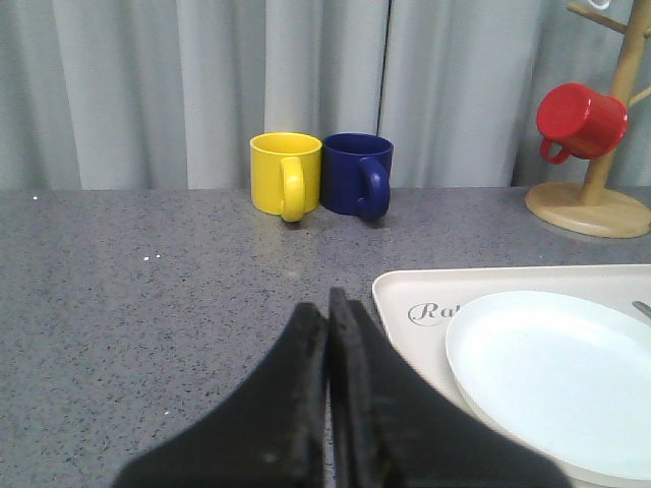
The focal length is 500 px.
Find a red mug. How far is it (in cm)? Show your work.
Location: (581, 121)
Edges: (577, 84), (587, 158)
Size in the image = sqrt((587 - 577)**2 + (158 - 84)**2) = 75 px
Real size ~ 8.6 cm
Distance from the camera = focal length * real size / size in the image = 500 * 8.6 / 75 = 57.3 cm
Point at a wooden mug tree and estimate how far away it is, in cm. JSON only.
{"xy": [600, 194], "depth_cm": 63.8}
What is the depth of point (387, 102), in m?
0.65
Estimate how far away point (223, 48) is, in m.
0.61
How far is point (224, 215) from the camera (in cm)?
60.8
